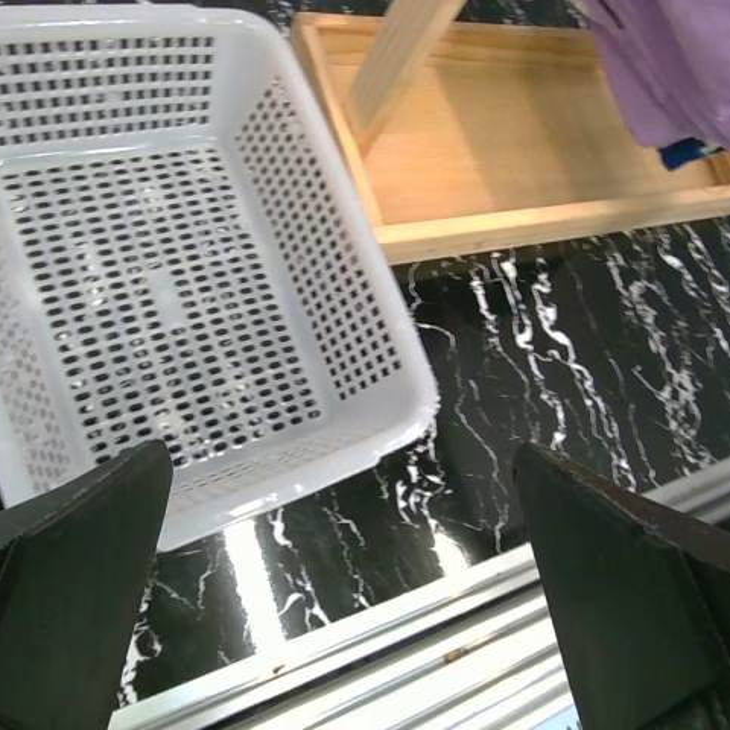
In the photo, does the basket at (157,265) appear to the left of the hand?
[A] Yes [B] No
[A] Yes
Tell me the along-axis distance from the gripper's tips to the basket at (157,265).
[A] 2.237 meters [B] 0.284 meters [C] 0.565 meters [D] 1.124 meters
[B] 0.284 meters
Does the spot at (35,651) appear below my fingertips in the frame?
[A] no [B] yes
[B] yes
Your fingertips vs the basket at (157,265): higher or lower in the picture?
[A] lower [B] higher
[A] lower
